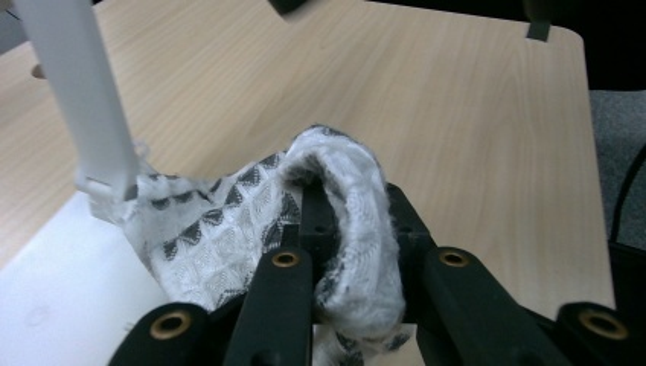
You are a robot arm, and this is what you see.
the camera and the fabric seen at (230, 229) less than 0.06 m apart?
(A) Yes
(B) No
B
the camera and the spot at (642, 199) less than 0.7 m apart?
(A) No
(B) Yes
A
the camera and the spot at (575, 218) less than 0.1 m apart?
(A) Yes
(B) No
B
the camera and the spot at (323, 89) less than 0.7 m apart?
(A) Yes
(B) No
A
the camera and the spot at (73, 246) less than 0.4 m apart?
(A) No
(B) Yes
B
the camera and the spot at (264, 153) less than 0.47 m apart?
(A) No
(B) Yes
B
